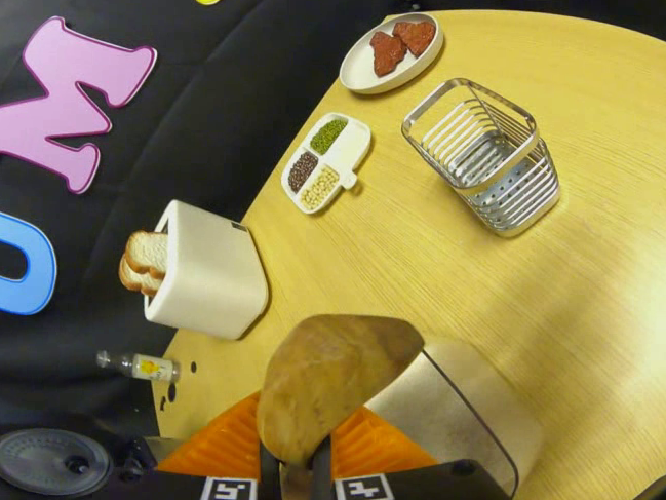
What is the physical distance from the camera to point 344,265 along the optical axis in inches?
15.31

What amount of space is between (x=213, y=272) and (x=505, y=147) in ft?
1.218

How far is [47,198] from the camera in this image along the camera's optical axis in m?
0.480

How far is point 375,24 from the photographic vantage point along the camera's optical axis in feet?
2.140

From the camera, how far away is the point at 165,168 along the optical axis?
595 mm

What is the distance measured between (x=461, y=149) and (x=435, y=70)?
0.194 m

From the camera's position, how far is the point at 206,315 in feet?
1.385

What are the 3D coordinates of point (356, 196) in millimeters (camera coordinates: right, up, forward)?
(31, 76, 413)

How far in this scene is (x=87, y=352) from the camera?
0.634m

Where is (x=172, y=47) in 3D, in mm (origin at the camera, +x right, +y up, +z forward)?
(-302, 458, 477)

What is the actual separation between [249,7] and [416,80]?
444 millimetres

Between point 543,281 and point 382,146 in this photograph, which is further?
point 382,146

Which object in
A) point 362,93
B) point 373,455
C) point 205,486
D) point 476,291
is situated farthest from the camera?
point 362,93

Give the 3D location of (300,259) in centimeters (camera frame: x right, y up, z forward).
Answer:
(-4.5, -1.5, 45.7)

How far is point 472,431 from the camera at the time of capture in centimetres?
19.7

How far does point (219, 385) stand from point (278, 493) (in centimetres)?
49.9

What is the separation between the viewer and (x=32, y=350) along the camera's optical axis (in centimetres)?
52.9

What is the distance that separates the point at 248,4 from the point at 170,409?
3.422 ft

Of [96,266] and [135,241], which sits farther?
[96,266]

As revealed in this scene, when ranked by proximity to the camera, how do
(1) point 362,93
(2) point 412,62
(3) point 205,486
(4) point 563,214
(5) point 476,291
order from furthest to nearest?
(1) point 362,93, (2) point 412,62, (5) point 476,291, (4) point 563,214, (3) point 205,486

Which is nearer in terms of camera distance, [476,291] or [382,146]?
[476,291]

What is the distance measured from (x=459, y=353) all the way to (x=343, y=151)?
0.331m

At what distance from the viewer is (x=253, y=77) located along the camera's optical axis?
0.593 meters
